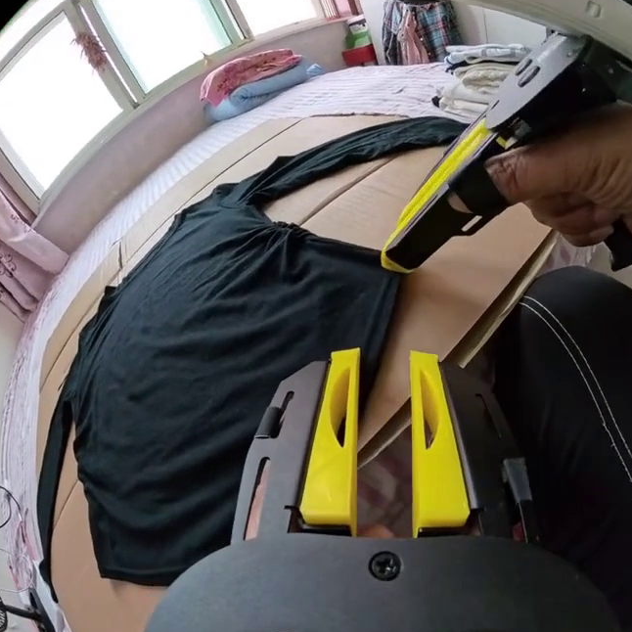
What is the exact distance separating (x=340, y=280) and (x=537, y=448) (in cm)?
30.6

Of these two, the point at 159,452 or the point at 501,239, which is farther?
the point at 159,452

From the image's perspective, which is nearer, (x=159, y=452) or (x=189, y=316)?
(x=159, y=452)

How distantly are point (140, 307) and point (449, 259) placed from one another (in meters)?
0.63

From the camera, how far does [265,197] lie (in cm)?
57.2

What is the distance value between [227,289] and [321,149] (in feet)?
1.42

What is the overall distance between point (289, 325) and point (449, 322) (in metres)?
0.19

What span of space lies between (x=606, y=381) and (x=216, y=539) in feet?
1.39

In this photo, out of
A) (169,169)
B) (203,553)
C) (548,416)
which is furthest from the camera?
(169,169)

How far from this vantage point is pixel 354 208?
1.414 feet

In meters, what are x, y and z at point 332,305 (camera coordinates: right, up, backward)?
(0.019, 0.012, -0.331)

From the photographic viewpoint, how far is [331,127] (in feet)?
2.43

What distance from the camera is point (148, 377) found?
16.98 inches

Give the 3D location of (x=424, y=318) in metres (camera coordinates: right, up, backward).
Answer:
(0.114, -0.001, -0.278)

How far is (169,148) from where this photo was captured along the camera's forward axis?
6.996ft

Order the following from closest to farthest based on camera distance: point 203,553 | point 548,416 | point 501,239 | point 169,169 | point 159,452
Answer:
point 548,416, point 203,553, point 501,239, point 159,452, point 169,169

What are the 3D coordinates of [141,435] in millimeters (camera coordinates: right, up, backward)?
(-286, -174, -371)

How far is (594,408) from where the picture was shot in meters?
0.14

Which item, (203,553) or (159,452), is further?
(159,452)

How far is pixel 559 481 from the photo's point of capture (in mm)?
170

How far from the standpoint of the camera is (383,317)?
0.968 ft

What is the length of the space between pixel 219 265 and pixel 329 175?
278mm

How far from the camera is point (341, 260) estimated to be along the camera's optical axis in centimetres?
36.3
